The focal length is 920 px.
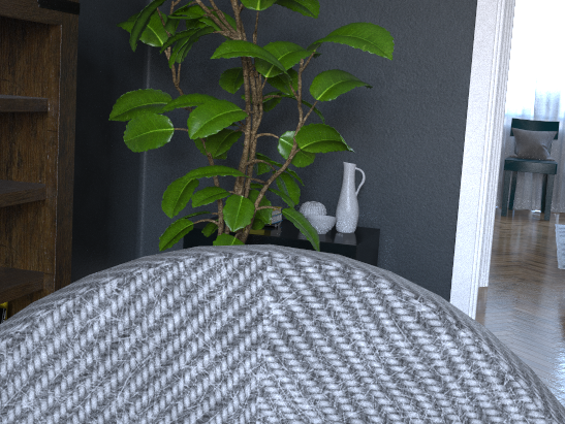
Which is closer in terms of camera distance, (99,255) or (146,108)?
(146,108)

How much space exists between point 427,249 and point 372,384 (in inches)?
123

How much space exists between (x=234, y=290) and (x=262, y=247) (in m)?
0.05

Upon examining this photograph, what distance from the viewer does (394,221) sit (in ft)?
12.1

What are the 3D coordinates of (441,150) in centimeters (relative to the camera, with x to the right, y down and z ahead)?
(63, -25, 361)

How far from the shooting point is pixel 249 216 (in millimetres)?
2603

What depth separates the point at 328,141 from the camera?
2.54 meters

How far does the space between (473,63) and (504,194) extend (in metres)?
4.08

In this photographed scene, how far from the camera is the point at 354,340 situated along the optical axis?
590mm

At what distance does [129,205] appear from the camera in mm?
3895

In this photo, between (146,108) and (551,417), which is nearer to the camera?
(551,417)

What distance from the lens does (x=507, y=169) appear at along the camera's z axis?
290 inches

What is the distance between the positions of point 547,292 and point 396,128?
142 cm

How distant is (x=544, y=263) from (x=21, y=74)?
365 cm

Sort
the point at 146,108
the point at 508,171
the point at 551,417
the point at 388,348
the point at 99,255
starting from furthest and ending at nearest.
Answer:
1. the point at 508,171
2. the point at 99,255
3. the point at 146,108
4. the point at 388,348
5. the point at 551,417

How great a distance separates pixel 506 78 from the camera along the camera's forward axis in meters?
4.41

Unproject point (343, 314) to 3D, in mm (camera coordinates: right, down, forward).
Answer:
(40, 67, 596)

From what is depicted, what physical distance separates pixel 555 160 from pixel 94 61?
504 cm

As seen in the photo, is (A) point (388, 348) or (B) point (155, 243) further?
(B) point (155, 243)

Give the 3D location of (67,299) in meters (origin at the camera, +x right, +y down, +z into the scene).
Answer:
(-0.13, 0.05, 0.58)

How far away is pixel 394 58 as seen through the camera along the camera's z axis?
362cm

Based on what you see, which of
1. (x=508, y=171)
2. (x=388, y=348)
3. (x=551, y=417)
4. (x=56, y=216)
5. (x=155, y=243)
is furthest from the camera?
(x=508, y=171)

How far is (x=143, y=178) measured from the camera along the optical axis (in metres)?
3.98
